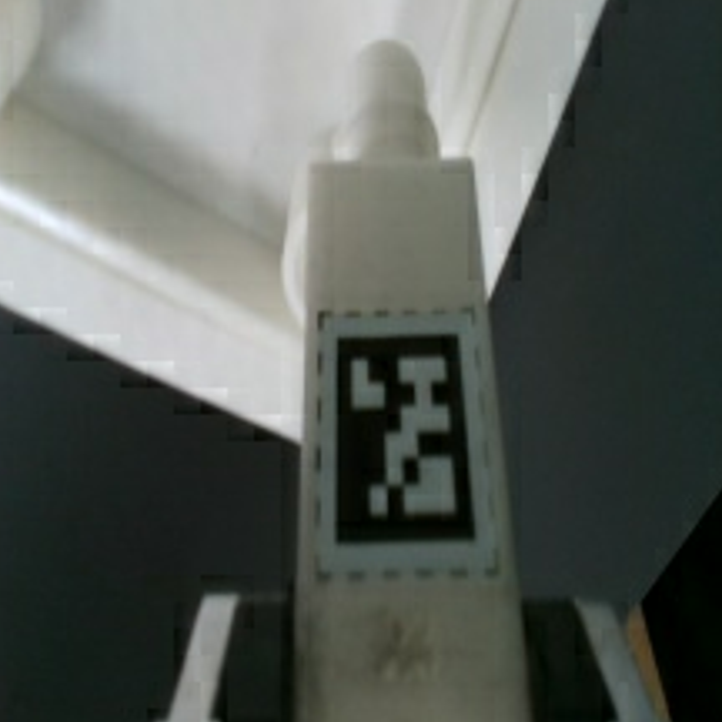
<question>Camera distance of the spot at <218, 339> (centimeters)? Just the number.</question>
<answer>17.4</answer>
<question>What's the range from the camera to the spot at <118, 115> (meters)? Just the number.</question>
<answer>0.174</answer>
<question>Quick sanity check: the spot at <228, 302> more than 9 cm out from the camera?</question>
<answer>Yes</answer>
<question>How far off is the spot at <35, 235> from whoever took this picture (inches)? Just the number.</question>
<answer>6.4</answer>
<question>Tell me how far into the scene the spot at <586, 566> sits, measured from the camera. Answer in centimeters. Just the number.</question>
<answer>26.0</answer>
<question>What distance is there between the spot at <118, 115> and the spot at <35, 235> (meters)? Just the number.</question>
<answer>0.033</answer>
